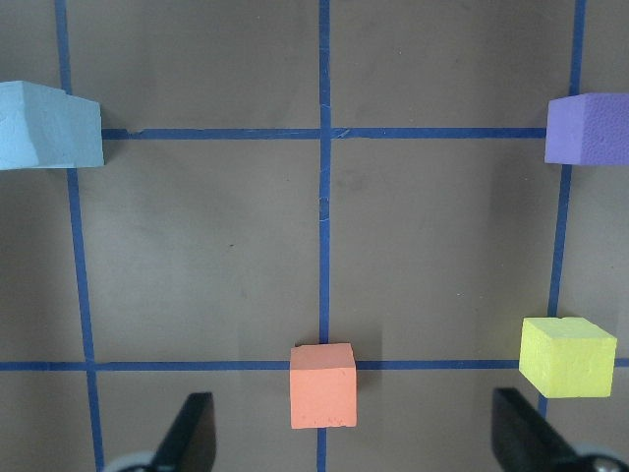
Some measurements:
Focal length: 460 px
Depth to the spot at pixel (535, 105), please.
Around 0.435 metres
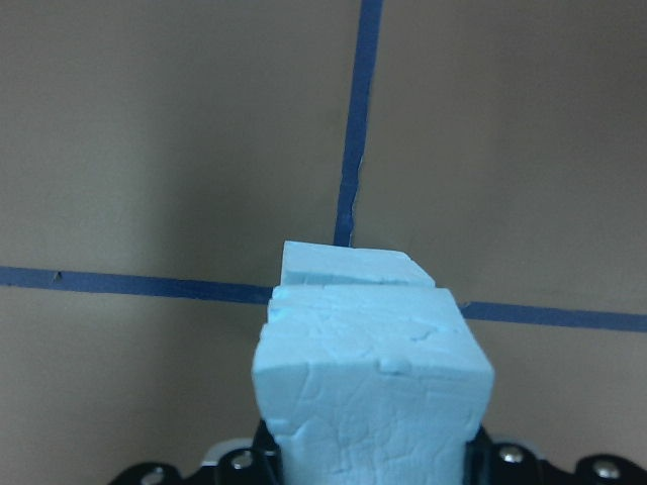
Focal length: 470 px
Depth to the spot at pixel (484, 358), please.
Around 0.122 metres
